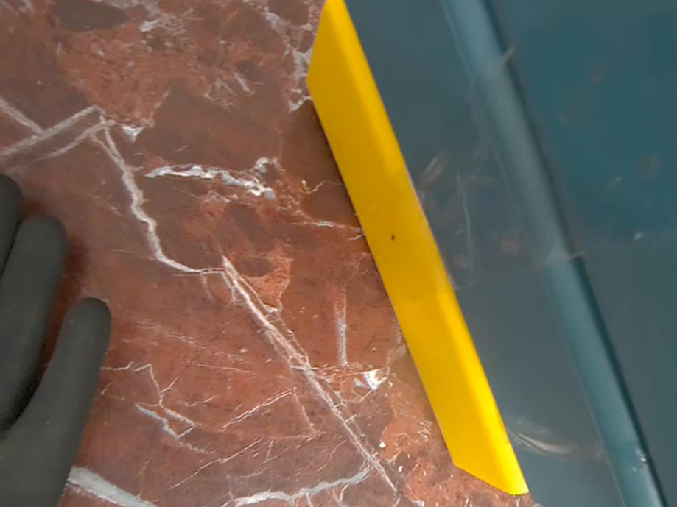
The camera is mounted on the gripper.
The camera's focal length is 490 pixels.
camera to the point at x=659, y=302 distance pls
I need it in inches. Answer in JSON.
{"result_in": 3.7}

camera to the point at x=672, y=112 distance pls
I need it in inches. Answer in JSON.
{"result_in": 3.2}

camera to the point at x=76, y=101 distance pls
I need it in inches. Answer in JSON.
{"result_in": 10.1}

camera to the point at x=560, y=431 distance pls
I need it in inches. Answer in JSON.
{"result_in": 5.6}

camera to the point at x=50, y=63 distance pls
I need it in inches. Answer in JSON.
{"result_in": 10.1}

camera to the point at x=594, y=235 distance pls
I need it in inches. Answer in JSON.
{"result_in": 4.3}

